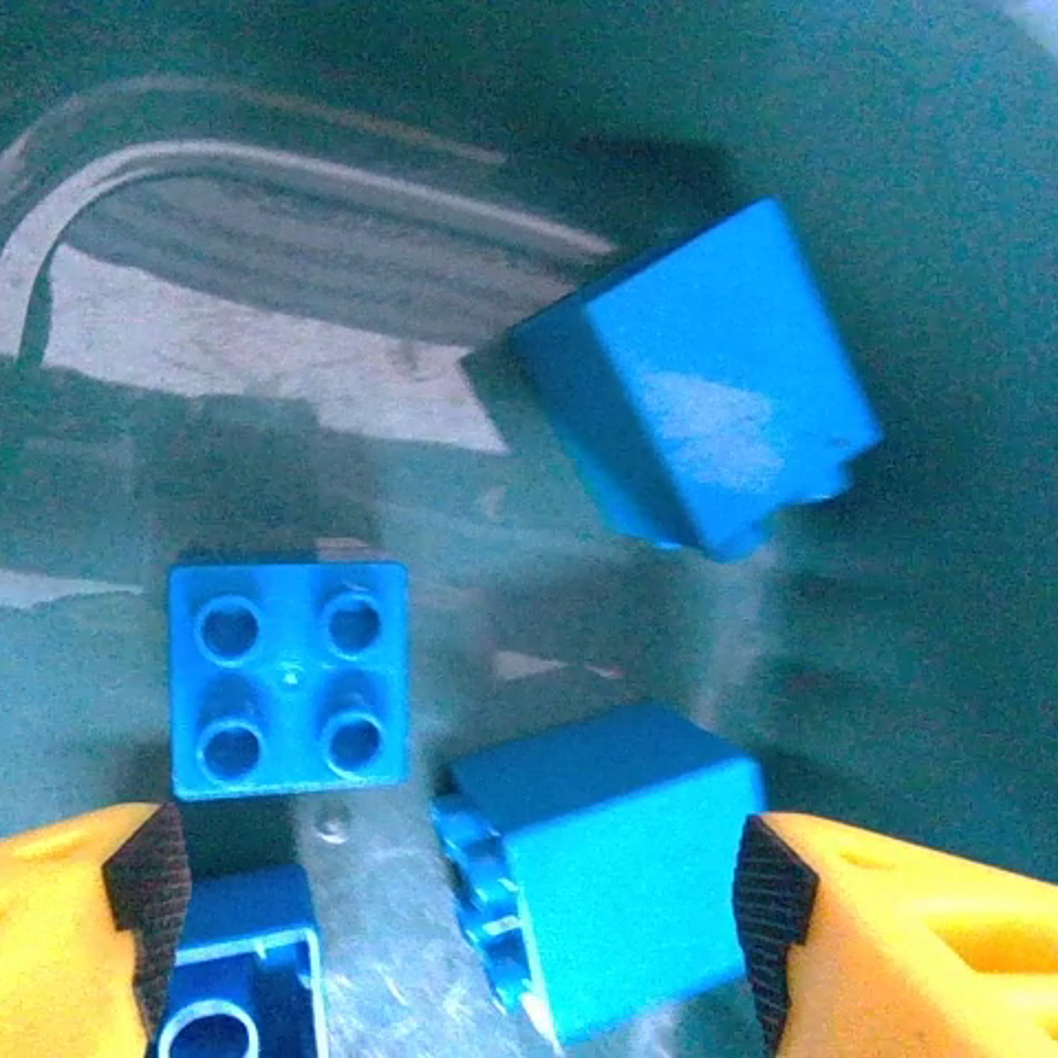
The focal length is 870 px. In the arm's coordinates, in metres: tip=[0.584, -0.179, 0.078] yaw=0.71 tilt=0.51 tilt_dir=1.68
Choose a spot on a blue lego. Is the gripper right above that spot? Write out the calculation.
Blue lego: pixel (589, 836)
Spot straight below the gripper: (399, 772)
Error right in the picture ≈ 0.024 m
Error up in the picture ≈ -0.007 m
Picture right, in the arm's axes = (cos(yaw), sin(yaw)) = (cos(0.71), sin(0.71)) = (0.758, 0.652)
Picture up, in the arm's axes = (-sin(yaw), cos(yaw)) = (-0.652, 0.758)
Move = error right × picture right + error up × picture up = 0.024 × (0.758, 0.652) + (-0.007) × (-0.652, 0.758) = (0.023, 0.010) m
New position = tip + move = (0.584, -0.179) + (0.023, 0.010) = (0.607, -0.169) m
Length of the move = √(0.023² + 0.010²) = 0.025 m
Lined up (within 0.02 m)? 0.025 ≥ 0.02, so no
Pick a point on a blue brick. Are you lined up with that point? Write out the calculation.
Blue brick: pixel (285, 651)
Spot straight below the gripper: (399, 772)
Error right in the picture ≈ -0.016 m
Error up in the picture ≈ 0.018 m
Picture right, in the arm's axes = (cos(yaw), sin(yaw)) = (cos(0.71), sin(0.71)) = (0.758, 0.652)
Picture up, in the arm's axes = (-sin(yaw), cos(yaw)) = (-0.652, 0.758)
Move = error right × picture right + error up × picture up = -0.016 × (0.758, 0.652) + 0.018 × (-0.652, 0.758) = (-0.024, 0.003) m
New position = tip + move = (0.584, -0.179) + (-0.024, 0.003) = (0.560, -0.176) m
Length of the move = √((-0.024)² + 0.003²) = 0.024 m
Lined up (within 0.02 m)? 0.024 ≥ 0.02, so no
